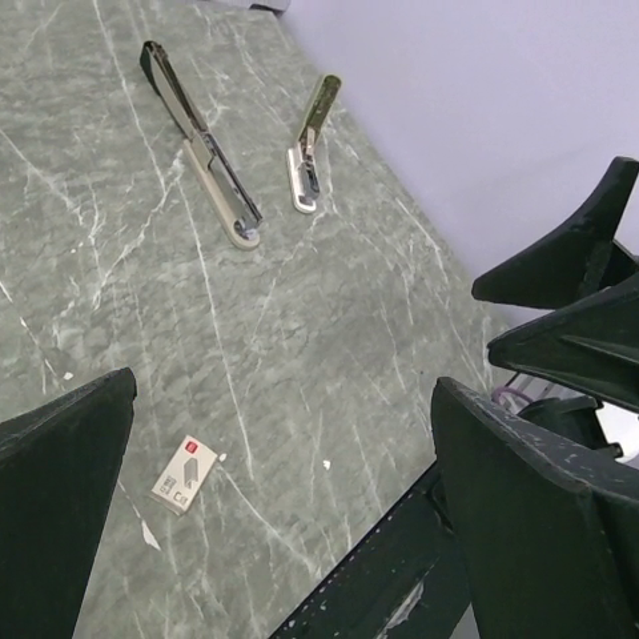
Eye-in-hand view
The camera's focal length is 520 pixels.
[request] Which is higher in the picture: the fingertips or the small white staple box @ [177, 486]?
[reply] the fingertips
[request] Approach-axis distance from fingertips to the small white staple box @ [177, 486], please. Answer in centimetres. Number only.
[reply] 7.5
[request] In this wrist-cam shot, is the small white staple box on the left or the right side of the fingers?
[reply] left
